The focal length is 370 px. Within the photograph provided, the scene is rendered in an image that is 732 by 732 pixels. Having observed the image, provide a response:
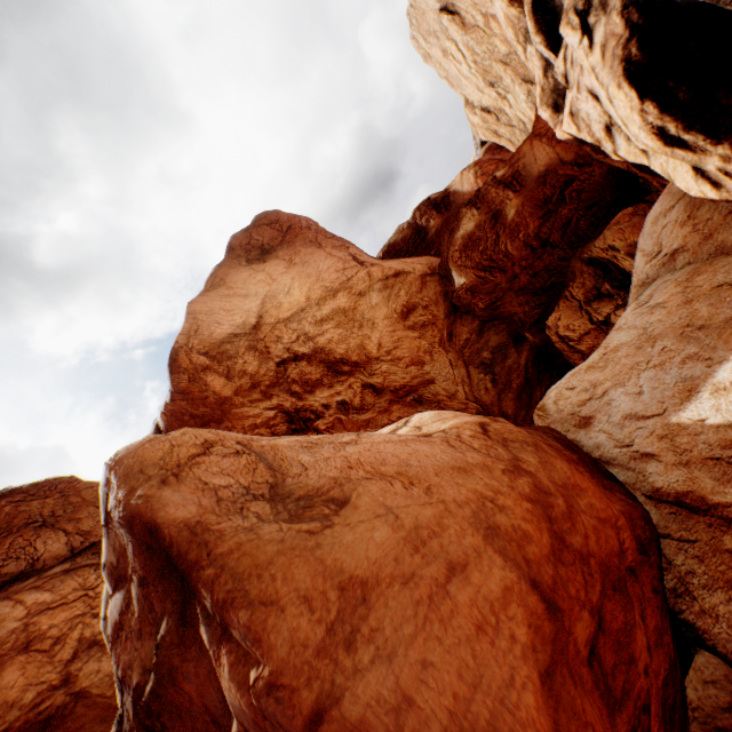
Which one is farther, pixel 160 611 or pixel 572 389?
pixel 572 389

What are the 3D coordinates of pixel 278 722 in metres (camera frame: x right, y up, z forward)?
(-0.73, -2.98, 3.06)

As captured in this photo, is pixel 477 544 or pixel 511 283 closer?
pixel 477 544

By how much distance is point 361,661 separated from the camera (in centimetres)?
310

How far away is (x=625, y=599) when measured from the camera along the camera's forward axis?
16.5 feet

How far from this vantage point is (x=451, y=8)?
17.2 metres

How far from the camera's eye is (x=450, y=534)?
13.8ft

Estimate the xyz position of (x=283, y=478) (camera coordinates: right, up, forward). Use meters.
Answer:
(-1.29, -1.76, 5.71)

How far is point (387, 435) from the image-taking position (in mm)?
7125

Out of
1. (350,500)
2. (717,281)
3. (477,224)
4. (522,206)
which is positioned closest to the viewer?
(350,500)

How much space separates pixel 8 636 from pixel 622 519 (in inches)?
657

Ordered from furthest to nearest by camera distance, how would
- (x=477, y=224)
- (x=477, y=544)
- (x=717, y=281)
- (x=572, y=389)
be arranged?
1. (x=477, y=224)
2. (x=572, y=389)
3. (x=717, y=281)
4. (x=477, y=544)

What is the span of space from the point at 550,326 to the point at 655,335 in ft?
29.2

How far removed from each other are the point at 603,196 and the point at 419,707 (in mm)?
19451

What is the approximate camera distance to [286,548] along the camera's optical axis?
401cm

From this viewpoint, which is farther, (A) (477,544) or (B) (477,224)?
(B) (477,224)

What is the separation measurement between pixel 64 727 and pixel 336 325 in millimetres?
15811

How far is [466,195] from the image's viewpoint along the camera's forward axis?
33.8 metres

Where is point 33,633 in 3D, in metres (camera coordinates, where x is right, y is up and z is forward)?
(-10.11, -8.12, 11.13)

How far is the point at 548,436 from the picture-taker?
29.8 ft

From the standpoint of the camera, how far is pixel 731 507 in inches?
250

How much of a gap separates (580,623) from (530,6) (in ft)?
45.8

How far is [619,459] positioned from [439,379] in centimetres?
1065
